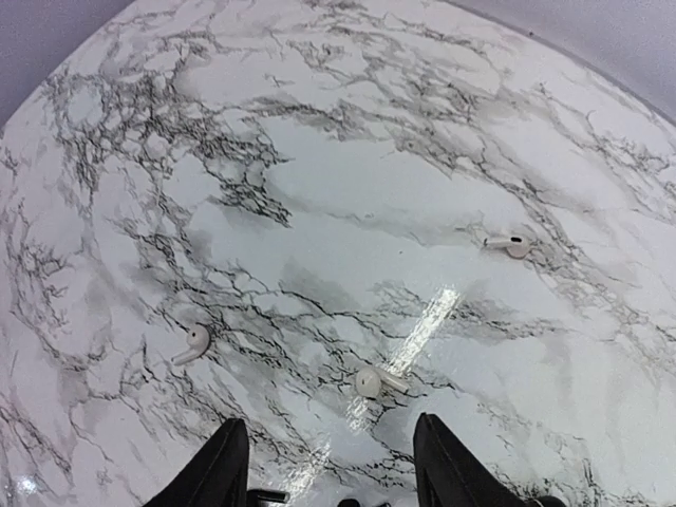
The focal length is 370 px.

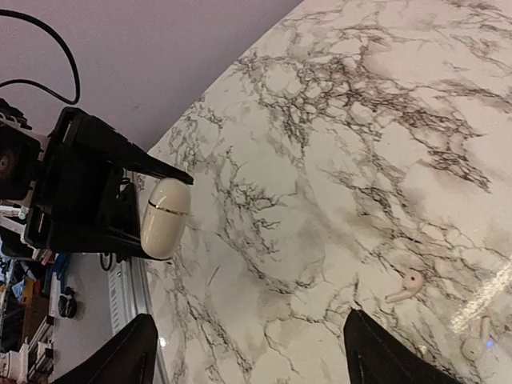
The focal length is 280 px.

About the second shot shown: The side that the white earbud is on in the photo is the right.
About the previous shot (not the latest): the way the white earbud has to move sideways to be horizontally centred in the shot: right.
